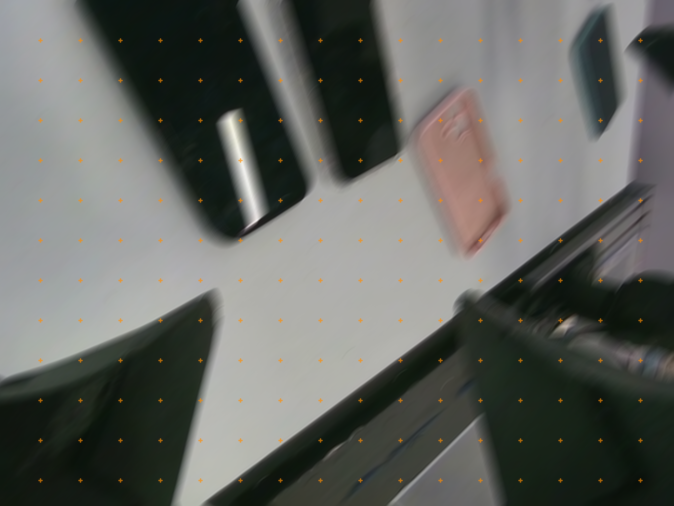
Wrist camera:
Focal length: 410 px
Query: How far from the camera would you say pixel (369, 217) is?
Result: 33.2 cm
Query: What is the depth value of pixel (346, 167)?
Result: 29.6 cm
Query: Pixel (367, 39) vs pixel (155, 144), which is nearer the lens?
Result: pixel (155, 144)
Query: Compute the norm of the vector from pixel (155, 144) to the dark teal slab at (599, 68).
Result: 52.4 cm
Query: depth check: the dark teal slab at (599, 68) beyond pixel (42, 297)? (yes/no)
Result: yes
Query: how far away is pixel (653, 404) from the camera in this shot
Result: 5.7 cm
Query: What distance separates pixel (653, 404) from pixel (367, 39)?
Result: 28.2 cm
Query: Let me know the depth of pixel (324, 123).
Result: 27.6 cm
